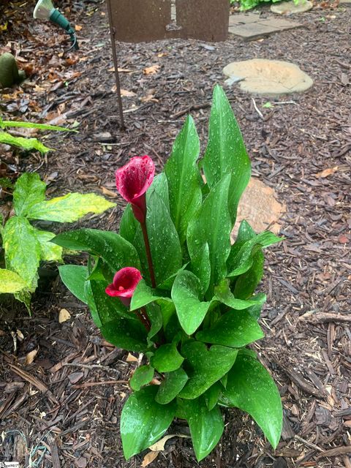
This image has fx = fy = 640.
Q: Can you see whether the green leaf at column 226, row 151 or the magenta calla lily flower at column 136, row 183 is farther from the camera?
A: The green leaf
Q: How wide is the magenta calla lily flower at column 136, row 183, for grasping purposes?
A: 4.1 centimeters
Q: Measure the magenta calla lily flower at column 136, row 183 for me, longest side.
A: 7.5 centimeters
